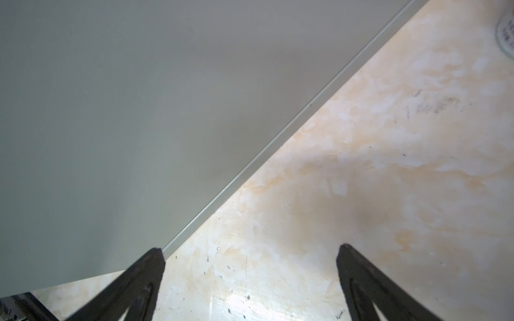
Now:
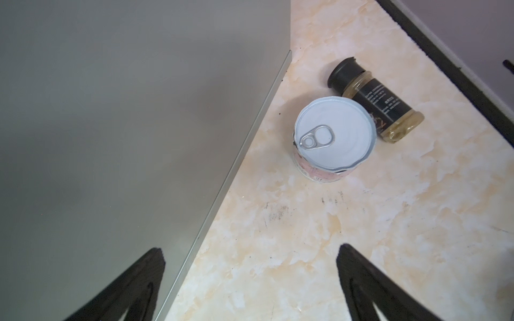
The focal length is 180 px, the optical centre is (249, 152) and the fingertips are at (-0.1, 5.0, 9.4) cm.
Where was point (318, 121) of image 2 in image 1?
out of view
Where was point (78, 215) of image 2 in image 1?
out of view
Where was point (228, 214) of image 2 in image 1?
[351, 96]
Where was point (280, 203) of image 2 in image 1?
[444, 93]
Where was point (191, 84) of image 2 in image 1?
out of view
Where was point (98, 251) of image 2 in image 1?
out of view
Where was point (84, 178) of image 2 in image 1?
out of view
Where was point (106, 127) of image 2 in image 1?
out of view
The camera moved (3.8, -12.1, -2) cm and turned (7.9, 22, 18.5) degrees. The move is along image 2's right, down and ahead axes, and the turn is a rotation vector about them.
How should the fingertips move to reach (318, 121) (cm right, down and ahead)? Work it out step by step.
Match in image 1: out of view, so can't triangulate
Estimated depth ~ 18.6 cm
Right of the camera ~ 7.1 cm
Down from the camera ~ -3.0 cm
Offset = (right, down, depth) - fingertips = (7.1, -3.0, 18.6) - (-0.1, 5.0, 9.4) = (7.2, -8.0, 9.2) cm
Would closing now pinch that exact spot? no
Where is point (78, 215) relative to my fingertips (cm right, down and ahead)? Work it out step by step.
Match in image 1: out of view, so can't triangulate
Estimated depth ~ 8.4 cm
Right of the camera ~ -8.0 cm
Down from the camera ~ 2.8 cm
Offset = (right, down, depth) - fingertips = (-8.0, 2.8, 8.4) - (-0.1, 5.0, 9.4) = (-7.9, -2.2, -1.0) cm
Would closing now pinch that exact spot? no
